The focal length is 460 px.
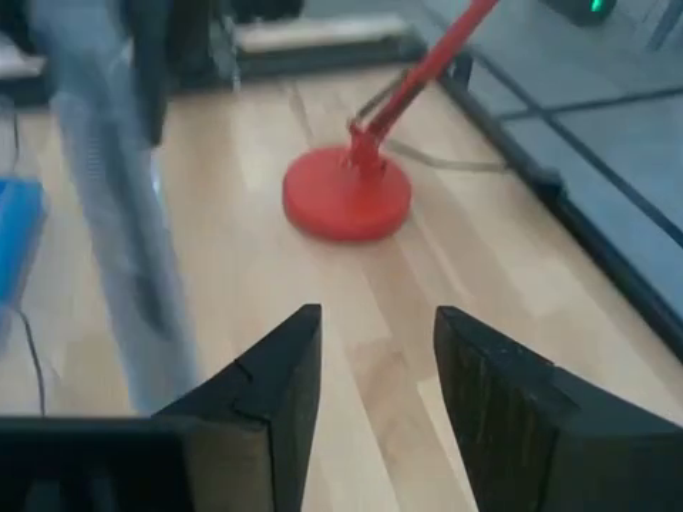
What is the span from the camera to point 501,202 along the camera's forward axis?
55.4 cm

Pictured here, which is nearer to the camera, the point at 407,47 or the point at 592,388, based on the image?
the point at 592,388

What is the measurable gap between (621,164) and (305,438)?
2792mm

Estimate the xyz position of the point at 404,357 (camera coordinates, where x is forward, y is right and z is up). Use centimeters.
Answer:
(40.9, 5.6, -9.0)

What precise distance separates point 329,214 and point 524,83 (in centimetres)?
289.8

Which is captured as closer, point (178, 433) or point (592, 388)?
point (178, 433)

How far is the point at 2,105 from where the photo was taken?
0.65 meters

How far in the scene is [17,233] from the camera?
1.504 ft

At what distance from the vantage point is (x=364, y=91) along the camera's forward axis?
0.71 meters

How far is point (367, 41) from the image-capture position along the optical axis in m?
0.82

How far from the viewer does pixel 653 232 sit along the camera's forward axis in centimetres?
207.9

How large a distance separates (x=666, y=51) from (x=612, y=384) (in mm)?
3886

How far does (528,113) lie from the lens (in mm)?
2697

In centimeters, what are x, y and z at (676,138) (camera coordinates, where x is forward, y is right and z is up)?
(258.4, 186.3, 65.3)

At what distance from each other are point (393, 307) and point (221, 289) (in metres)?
0.17

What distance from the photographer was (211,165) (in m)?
0.57

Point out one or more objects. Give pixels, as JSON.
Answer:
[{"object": "held case", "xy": [114, 212]}]

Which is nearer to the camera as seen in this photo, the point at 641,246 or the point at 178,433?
the point at 178,433
